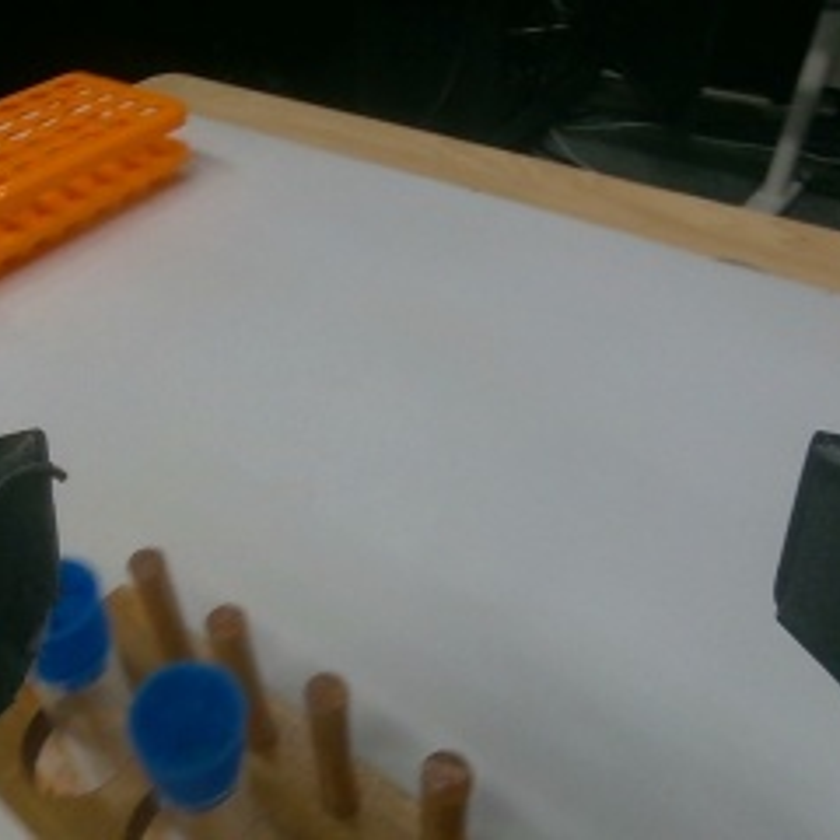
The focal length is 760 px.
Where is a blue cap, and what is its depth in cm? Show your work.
Location: (187, 715)
Edge pixels: (131, 736), (243, 736)
Apparent size = 243 - 131 = 112 px
True size ~ 1.5 cm
Depth = focal length * true size / apparent size = 760 * 1.5 / 112 = 10.2 cm
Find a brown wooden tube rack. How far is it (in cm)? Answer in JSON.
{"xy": [292, 771], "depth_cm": 20.1}
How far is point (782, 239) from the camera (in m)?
0.44
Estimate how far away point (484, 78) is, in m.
1.57
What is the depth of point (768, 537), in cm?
26.9
